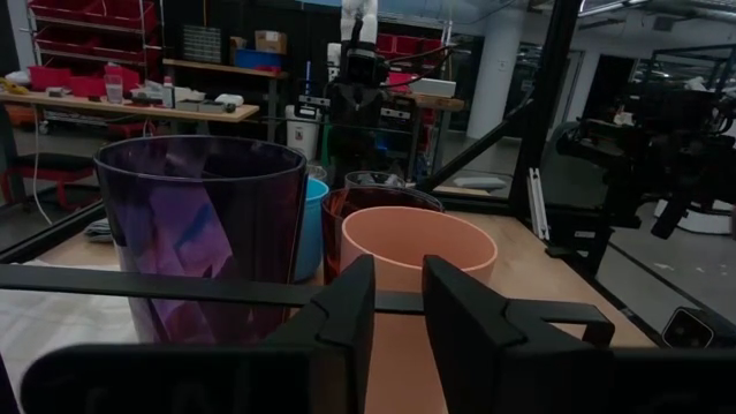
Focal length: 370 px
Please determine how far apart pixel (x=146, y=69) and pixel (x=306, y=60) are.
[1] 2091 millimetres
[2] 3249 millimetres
1

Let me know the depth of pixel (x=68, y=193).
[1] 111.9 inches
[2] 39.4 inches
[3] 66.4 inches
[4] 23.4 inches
1

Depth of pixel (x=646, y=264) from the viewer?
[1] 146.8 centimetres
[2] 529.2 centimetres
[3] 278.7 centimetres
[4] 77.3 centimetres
3

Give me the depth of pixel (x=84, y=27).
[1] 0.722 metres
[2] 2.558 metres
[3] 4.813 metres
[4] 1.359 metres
3

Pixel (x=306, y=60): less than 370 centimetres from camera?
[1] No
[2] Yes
1

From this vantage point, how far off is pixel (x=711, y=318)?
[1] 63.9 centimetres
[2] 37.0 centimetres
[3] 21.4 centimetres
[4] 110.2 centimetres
2

